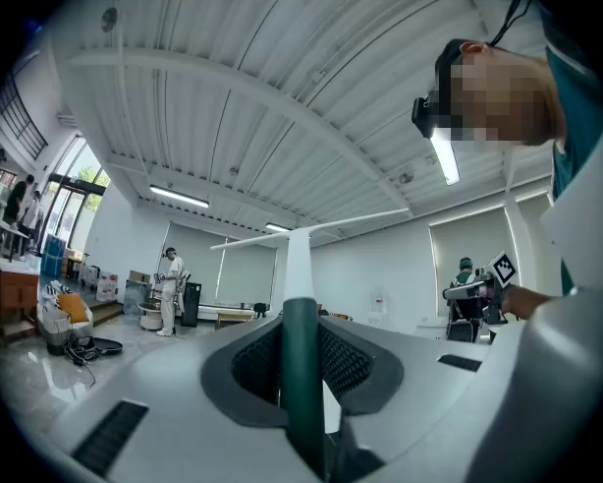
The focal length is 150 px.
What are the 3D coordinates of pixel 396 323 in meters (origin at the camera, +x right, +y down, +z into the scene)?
(2.033, 1.753, 2.626)

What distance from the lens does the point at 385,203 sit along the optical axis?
9.165 feet

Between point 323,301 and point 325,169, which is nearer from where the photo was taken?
point 325,169

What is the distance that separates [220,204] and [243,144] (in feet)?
6.874

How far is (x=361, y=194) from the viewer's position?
2.626 m

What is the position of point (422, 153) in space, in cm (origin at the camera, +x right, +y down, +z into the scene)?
(165.7, -121.2, 152.9)

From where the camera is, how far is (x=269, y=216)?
155.62 inches

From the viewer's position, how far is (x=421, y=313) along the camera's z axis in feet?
7.518

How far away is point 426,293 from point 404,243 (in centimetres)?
120.7

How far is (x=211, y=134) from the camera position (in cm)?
153.1

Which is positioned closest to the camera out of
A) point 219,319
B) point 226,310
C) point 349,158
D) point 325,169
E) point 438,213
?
point 349,158

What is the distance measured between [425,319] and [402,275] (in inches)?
42.84

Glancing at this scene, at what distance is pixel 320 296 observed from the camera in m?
4.692

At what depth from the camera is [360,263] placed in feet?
12.562

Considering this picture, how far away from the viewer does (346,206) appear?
3073mm

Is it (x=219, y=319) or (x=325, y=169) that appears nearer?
(x=325, y=169)

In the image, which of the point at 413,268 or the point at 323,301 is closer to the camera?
the point at 413,268

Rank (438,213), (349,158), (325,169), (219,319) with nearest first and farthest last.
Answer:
(349,158), (325,169), (438,213), (219,319)

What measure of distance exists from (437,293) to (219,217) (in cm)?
582.5

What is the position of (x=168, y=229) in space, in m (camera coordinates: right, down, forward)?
(-3.961, -0.365, 3.576)

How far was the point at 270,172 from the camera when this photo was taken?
7.450ft

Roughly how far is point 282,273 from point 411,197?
15.422 ft

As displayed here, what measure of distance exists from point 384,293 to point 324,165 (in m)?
2.993
